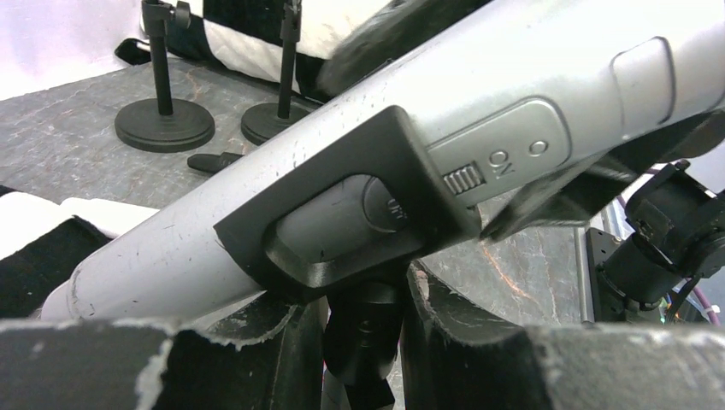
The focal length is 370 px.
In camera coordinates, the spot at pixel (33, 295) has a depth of 25.8 cm.
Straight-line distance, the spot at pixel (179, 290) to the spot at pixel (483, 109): 7.9 cm.
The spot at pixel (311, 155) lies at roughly 7.2 cm from the camera.
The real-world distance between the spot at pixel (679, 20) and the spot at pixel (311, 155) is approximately 6.6 cm.
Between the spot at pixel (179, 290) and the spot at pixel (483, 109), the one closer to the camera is the spot at pixel (483, 109).
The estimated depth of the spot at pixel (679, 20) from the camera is 6.0 cm.
